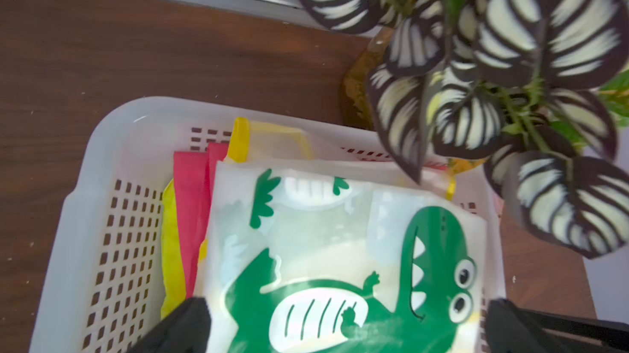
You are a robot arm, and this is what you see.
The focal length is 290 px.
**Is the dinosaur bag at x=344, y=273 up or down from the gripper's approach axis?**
Down

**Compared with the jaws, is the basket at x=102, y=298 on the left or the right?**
Left

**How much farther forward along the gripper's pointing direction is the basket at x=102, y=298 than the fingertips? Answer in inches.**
Roughly 1.9 in

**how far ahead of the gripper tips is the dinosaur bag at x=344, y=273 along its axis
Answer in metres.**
Roughly 0.076 m

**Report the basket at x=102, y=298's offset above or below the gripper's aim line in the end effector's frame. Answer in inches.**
Down: 2.5 in

